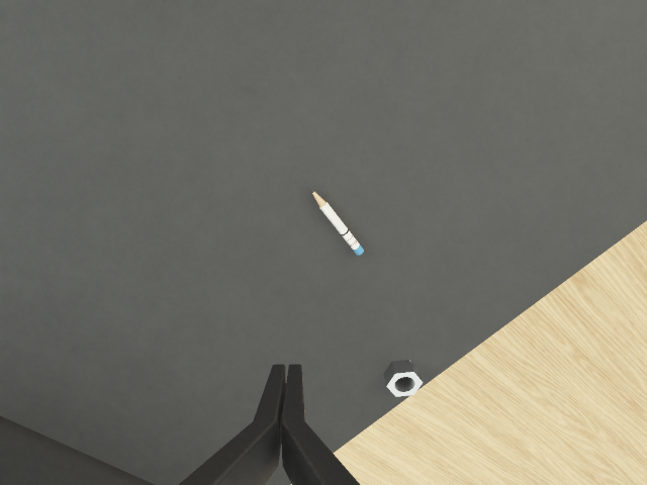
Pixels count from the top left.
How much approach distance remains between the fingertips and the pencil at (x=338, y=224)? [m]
The axial distance from the jaws to the pencil at (x=338, y=224) is 0.243 m.
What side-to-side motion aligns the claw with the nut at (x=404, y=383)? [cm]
The sideways correction needed to align the end effector with the nut at (x=404, y=383) is 11.7 cm to the right.
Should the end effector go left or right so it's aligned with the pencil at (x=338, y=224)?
To grasp the pencil at (x=338, y=224), the jaws have to slide right.
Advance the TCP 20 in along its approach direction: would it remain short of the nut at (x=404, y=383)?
no
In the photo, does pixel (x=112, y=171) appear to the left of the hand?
yes
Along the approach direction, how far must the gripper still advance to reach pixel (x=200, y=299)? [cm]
The gripper's remaining advance to be level with pixel (x=200, y=299) is 26.4 cm.
